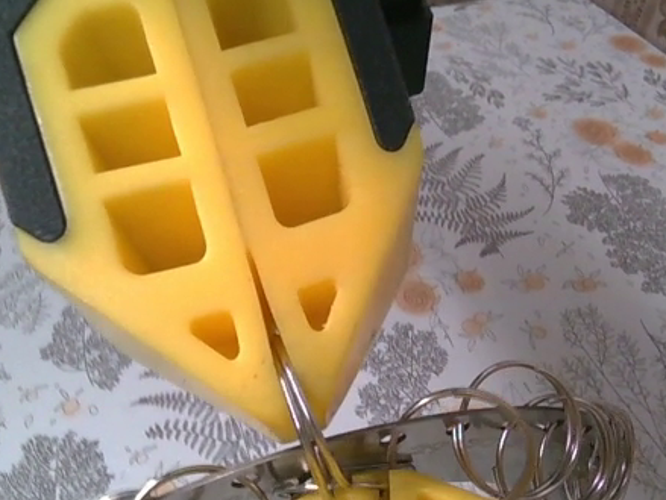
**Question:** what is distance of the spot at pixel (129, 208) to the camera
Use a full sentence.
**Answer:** The spot at pixel (129, 208) appears at a camera distance of 0.075 m.

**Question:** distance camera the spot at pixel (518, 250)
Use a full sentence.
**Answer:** The camera sees the spot at pixel (518, 250) at a depth of 0.416 m.

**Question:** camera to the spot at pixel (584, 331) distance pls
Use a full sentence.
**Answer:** From the lens, the spot at pixel (584, 331) is about 0.365 m away.

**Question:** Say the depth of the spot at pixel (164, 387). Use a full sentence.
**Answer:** From the viewpoint of this photo, the spot at pixel (164, 387) is 0.351 m away.

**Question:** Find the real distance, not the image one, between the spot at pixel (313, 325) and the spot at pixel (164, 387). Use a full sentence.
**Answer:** Measured in 3D, the distance from the spot at pixel (313, 325) to the spot at pixel (164, 387) is 0.297 m.

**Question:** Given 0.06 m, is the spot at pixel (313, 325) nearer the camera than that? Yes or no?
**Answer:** No

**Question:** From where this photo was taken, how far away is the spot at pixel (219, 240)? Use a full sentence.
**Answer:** The z-distance from the camera to the spot at pixel (219, 240) is 0.073 m.

